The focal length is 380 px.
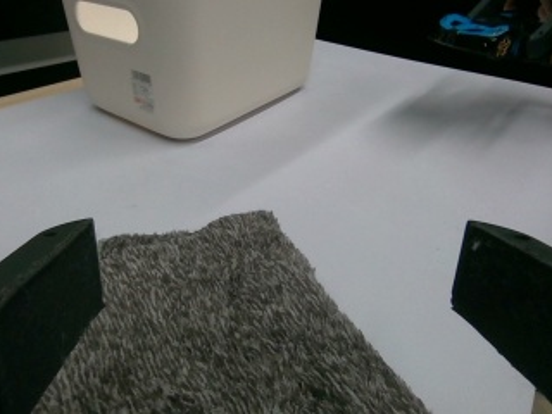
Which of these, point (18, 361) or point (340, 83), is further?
point (340, 83)

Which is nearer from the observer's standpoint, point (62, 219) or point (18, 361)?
point (18, 361)

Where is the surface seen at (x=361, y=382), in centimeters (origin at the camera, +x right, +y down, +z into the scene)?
(3.5, 7.3, 16.0)

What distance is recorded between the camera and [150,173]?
1.012ft

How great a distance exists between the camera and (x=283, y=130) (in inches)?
15.49

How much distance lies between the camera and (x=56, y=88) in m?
0.45

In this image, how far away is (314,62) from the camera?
59.3 centimetres

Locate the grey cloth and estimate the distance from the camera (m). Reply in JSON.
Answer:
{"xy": [238, 319], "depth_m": 0.181}

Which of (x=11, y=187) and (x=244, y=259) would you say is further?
(x=11, y=187)

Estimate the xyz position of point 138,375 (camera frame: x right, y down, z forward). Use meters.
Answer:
(-0.057, 0.070, 0.151)

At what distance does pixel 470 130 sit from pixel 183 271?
36.8 centimetres

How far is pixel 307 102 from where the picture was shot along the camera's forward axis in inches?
18.05

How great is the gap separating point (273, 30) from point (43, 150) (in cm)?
25.0

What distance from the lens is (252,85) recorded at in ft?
1.28

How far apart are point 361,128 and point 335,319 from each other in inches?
10.96

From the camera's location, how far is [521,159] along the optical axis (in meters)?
0.38

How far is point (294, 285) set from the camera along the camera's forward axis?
19.2 centimetres

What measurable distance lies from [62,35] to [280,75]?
1.95 m
